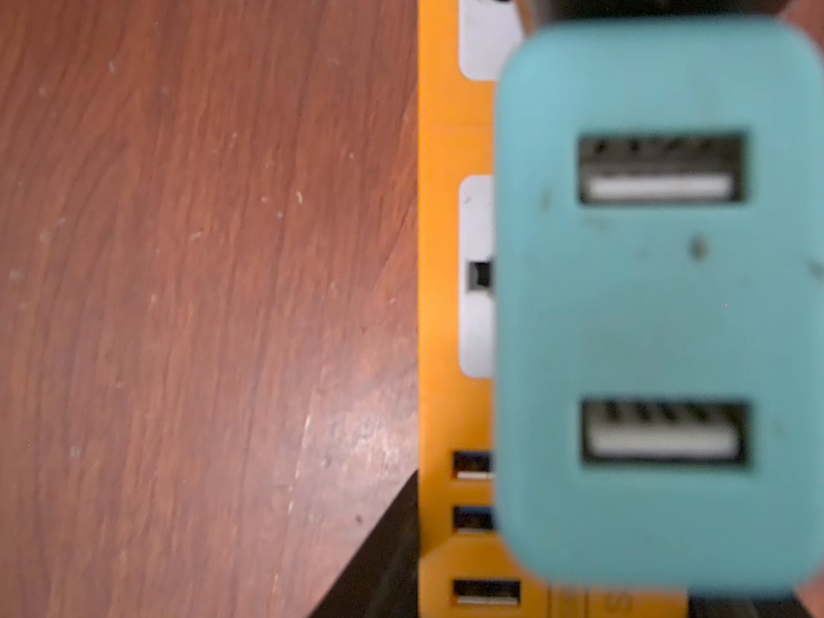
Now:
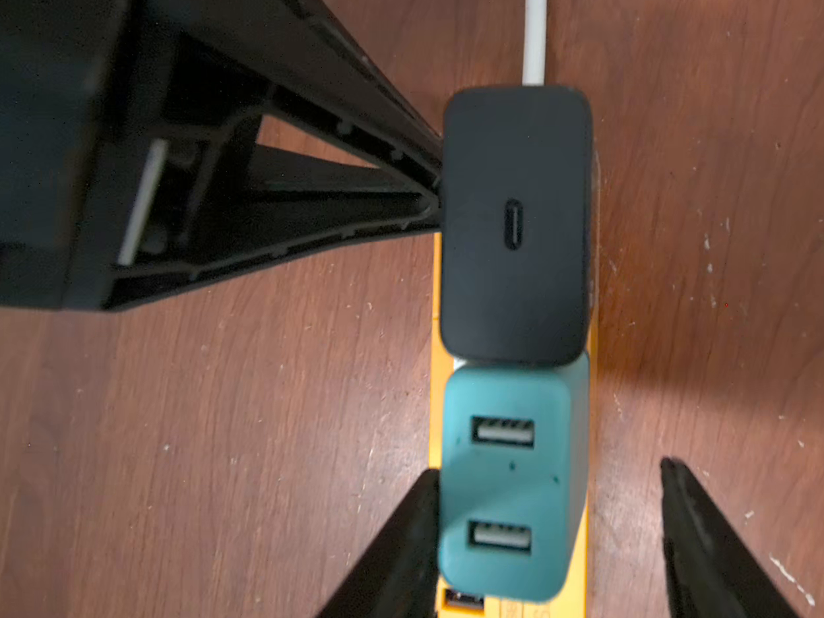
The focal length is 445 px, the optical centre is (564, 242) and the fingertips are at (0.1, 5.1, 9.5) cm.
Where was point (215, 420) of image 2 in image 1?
[40, 389]
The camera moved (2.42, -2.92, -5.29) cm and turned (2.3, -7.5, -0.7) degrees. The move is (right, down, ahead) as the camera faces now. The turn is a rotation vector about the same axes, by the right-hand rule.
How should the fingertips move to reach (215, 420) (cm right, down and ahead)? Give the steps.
In image 1: (40, 389)
Lens distortion: small
With the camera's turn undone = (40, 389) rotated by (-2.3, 7.5, 0.7) degrees = (154, 383)
Shift in x = 154 - 215 = -61 px
Pixels from centre = 154 - 564 = -410 px
Depth = (focal length · move right - pixels from centre · move ahead) / shift = (445 · 2.42 - (-410) · (-5.29)) / (-61) = (1076.9 - 2168.9) / (-61) = -1092 / (-61) = 17.9 cm
Right of the camera ≈ -14.1 cm
Down from the camera ≈ 6.7 cm
From the fingertips = (right, down, depth) - fingertips = (-14.1, 6.7, 17.9) - (0.1, 5.1, 9.5) = (-14.2, 1.6, 8.4) cm
Is that point where the fingertips would close? no
